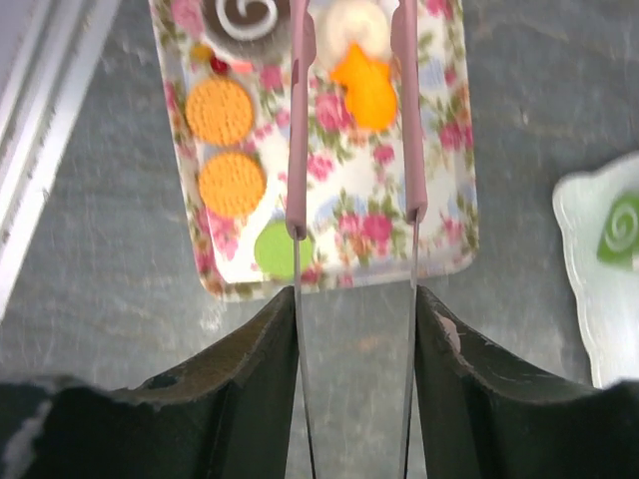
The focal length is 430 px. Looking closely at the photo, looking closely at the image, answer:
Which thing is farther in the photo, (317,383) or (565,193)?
(317,383)

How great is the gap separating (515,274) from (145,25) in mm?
337

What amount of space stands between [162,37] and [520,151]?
27.4 centimetres

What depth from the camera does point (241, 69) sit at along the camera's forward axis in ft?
1.005

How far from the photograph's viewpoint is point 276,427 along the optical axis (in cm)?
10.1

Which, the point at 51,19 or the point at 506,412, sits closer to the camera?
the point at 506,412

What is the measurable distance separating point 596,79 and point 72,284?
0.435 m

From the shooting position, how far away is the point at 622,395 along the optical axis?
0.107 feet

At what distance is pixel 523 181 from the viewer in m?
0.330

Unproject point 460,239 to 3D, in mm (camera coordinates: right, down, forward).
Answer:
(111, 0, 331)

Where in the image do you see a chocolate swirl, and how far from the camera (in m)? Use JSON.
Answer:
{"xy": [246, 18], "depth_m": 0.282}

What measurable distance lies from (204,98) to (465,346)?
10.81 inches

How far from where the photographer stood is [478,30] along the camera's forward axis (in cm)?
31.4

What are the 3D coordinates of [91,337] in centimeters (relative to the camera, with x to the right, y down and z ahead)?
(-17.6, 7.7, 35.2)

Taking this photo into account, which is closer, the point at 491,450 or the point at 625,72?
the point at 491,450

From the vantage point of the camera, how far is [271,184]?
0.328 metres

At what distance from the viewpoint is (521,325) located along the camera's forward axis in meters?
0.347

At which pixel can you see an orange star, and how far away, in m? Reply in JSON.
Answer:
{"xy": [365, 88], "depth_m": 0.288}

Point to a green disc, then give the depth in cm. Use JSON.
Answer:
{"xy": [276, 249], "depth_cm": 32.9}

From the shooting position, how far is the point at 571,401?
40 millimetres
